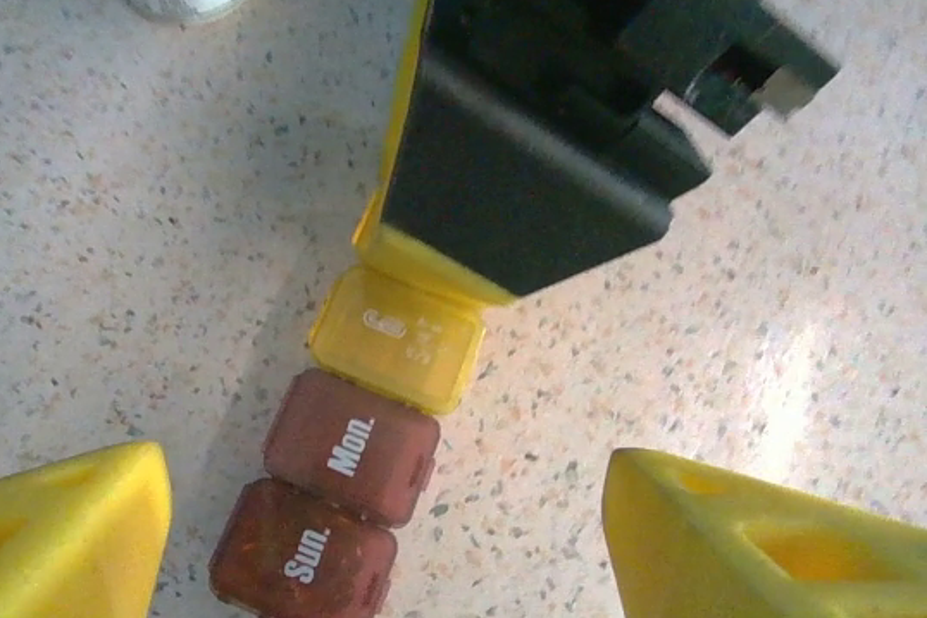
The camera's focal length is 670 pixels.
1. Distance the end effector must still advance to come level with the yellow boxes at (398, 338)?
about 73 mm
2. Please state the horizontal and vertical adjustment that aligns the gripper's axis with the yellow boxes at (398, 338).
3 mm to the right and 27 mm down
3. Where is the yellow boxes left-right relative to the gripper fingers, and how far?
3 mm to the right
